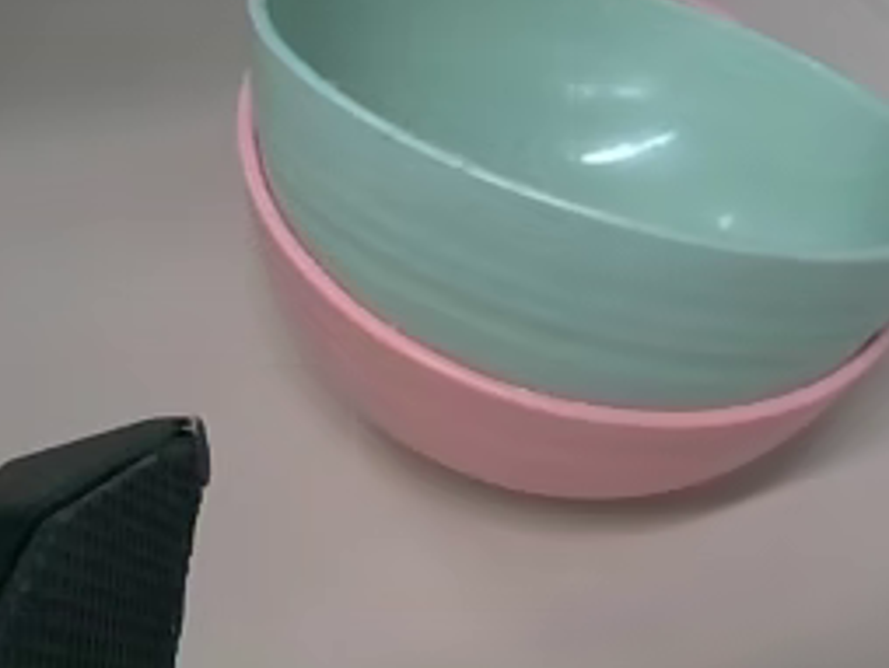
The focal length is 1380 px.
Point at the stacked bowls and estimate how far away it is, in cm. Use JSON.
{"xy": [575, 166], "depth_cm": 31.9}
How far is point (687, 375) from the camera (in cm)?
22.6
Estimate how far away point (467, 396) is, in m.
0.23
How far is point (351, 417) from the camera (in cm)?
27.6
